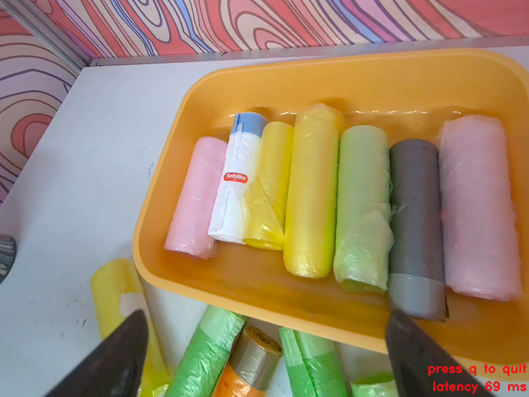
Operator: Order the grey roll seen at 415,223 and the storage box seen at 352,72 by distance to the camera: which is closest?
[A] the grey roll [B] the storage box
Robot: [A]
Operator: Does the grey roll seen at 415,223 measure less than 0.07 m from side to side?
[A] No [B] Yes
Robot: [B]
